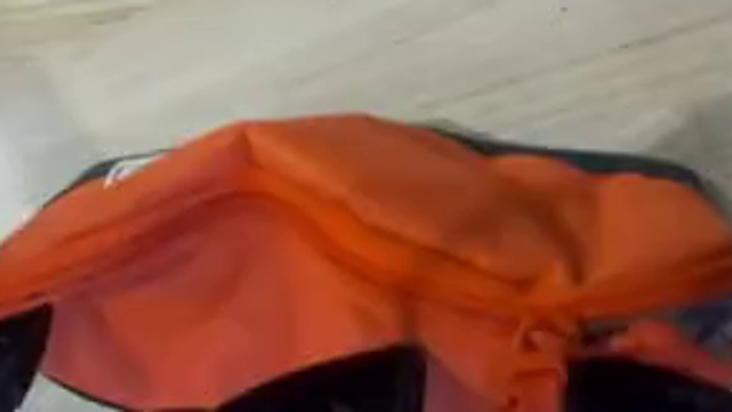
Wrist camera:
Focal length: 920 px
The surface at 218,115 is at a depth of 31.9 centimeters.
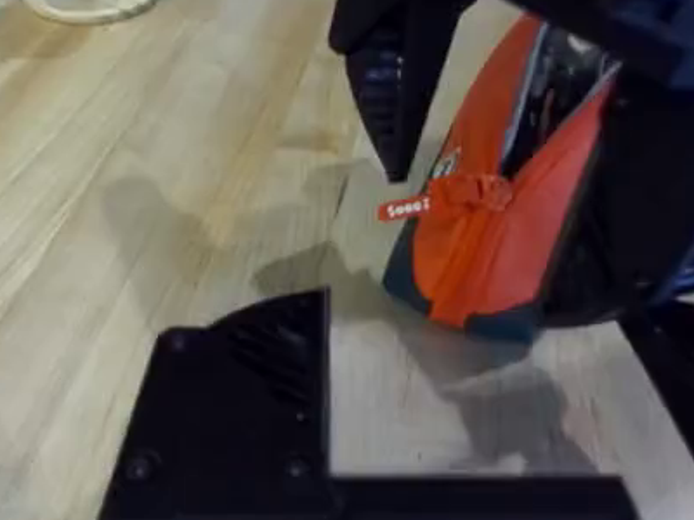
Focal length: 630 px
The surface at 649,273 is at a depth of 16.6 centimeters.
